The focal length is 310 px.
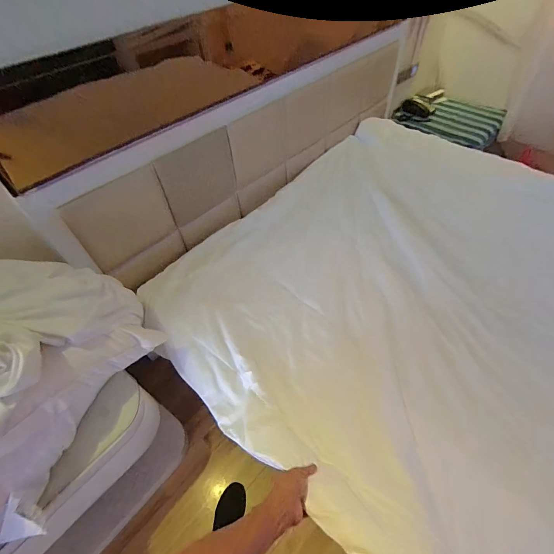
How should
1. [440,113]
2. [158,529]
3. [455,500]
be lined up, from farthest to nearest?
[440,113]
[158,529]
[455,500]

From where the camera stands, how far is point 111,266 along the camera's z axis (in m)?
1.085

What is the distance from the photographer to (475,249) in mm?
1260

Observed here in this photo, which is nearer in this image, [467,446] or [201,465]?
[467,446]

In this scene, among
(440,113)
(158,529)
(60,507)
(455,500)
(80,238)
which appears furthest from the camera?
(440,113)

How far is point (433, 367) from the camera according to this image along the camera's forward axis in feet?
3.068

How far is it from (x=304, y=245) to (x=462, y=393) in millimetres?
773

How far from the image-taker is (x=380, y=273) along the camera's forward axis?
1.181m

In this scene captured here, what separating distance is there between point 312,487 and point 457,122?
2.402m

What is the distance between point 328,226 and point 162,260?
2.418 feet

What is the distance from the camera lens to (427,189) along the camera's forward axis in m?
1.523

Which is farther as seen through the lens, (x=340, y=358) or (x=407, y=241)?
(x=407, y=241)

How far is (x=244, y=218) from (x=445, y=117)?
67.61 inches

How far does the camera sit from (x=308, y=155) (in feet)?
5.081

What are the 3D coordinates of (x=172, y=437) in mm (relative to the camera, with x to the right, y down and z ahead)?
(-419, 646, 1251)

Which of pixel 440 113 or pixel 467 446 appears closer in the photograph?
pixel 467 446

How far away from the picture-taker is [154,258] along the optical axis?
1183 millimetres

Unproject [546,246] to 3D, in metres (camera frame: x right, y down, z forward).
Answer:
(1.084, -0.121, 1.251)

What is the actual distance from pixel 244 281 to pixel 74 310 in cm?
54.2

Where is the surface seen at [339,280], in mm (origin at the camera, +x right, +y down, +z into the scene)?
(235, 14, 1169)

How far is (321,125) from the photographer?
150.5cm

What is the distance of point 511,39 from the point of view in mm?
1942

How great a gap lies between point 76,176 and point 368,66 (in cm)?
141.6
